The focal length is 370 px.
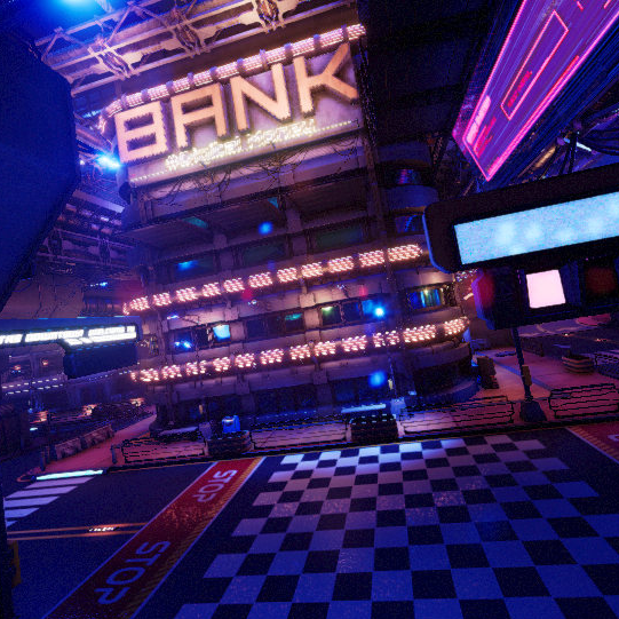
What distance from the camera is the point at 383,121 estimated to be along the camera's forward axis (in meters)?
18.6

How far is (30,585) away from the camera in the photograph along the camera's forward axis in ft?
36.9

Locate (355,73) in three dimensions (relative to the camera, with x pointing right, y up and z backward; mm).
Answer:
(2798, 14370, -21529)

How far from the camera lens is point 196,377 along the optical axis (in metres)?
24.3

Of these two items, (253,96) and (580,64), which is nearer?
(580,64)

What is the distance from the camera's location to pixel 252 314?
23.3 meters

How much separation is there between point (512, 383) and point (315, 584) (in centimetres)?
1928

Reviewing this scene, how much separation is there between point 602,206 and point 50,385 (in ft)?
186

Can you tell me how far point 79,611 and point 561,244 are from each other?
13.3 metres

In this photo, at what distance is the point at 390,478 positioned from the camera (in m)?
13.9

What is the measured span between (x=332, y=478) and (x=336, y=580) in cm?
563

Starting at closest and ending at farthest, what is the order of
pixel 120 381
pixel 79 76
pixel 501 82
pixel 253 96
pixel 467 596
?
pixel 467 596, pixel 501 82, pixel 253 96, pixel 79 76, pixel 120 381

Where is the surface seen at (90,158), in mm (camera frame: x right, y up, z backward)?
(-19609, 13674, -32517)

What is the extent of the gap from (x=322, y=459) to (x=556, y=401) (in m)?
12.3

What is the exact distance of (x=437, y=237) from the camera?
176 inches

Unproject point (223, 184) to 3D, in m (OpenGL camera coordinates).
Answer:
(-5.59, 8.23, -23.65)

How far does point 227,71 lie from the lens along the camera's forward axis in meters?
22.7

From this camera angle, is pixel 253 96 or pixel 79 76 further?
pixel 79 76

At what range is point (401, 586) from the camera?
8.59m

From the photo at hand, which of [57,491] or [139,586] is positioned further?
[57,491]

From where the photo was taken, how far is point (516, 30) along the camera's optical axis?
35.5 ft

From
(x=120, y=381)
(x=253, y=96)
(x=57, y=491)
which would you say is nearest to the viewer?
(x=57, y=491)

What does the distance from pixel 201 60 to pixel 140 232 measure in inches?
571
